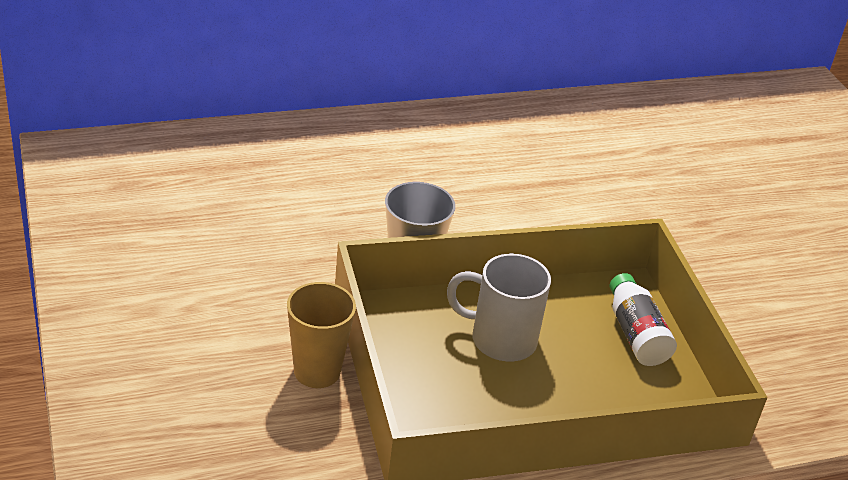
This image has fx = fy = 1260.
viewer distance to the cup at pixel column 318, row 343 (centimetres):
131
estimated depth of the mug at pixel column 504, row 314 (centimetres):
138
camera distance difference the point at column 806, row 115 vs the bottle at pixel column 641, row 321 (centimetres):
47
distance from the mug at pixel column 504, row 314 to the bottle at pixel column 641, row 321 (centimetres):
17
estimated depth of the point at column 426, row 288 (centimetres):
150
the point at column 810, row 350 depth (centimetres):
149
